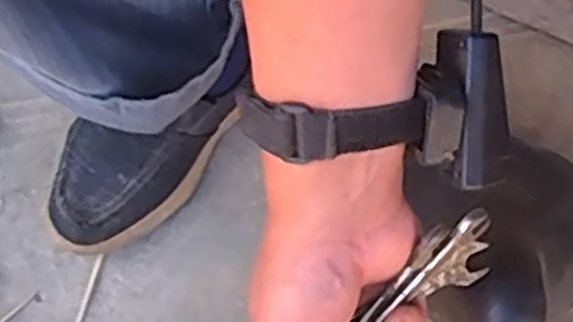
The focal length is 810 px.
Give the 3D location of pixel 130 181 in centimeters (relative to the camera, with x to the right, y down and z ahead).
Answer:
(-11.9, 1.5, 62.8)

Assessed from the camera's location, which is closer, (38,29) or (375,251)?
(375,251)

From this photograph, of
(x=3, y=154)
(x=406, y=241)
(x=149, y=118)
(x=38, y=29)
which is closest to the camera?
(x=406, y=241)

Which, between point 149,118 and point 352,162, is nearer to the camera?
point 352,162

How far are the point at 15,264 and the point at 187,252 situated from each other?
138 millimetres

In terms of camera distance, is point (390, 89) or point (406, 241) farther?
point (406, 241)

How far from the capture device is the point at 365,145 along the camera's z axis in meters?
0.349

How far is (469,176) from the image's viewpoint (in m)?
0.356

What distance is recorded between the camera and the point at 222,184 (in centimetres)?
68.5

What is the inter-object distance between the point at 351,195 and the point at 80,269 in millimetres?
370

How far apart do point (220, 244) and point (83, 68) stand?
255mm

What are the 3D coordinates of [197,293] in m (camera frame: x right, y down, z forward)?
(-0.071, 0.107, 0.663)

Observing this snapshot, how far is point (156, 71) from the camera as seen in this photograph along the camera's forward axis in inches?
20.41

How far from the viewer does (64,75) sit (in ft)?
1.487

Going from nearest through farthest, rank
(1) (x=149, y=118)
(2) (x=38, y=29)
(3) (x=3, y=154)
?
(2) (x=38, y=29), (1) (x=149, y=118), (3) (x=3, y=154)

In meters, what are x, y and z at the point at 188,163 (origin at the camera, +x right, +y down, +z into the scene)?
(-0.078, 0.002, 0.656)

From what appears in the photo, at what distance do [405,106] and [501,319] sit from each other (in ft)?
0.500

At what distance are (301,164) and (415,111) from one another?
54 mm

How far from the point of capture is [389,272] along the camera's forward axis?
0.394m

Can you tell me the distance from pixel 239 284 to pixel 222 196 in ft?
0.246

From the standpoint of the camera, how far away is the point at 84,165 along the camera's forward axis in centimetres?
64.1

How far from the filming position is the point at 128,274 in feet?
2.183

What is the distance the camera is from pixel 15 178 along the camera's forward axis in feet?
2.239
